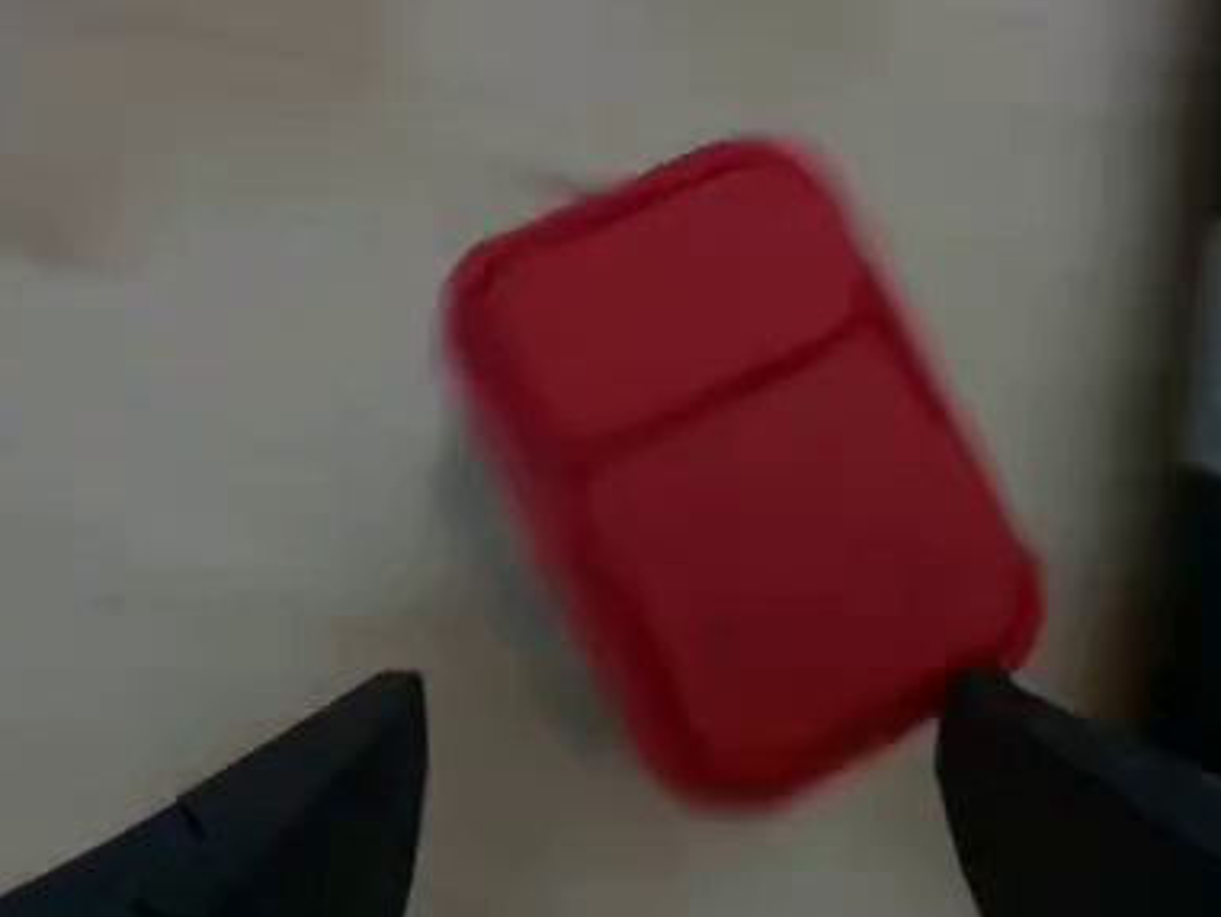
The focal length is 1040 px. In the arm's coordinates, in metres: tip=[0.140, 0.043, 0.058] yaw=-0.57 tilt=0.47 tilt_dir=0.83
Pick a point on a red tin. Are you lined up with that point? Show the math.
Red tin: pixel (732, 460)
Going straight down, the gripper lands at: (689, 703)
Error right in the picture ≈ 0.004 m
Error up in the picture ≈ 0.027 m
Picture right, in the arm's axes = (cos(yaw), sin(yaw)) = (cos(-0.57), sin(-0.57)) = (0.842, -0.540)
Picture up, in the arm's axes = (-sin(yaw), cos(yaw)) = (0.540, 0.842)
Move = error right · picture right + error up · picture up = 0.004 · (0.842, -0.540) + 0.027 · (0.540, 0.842) = (0.018, 0.021) m
New position = tip + move = (0.140, 0.043) + (0.018, 0.021) = (0.158, 0.064) m
Distance to move = √(0.018² + 0.021²) = 0.028 m
Lined up (within 0.02 m)? 0.028 ≥ 0.02, so no
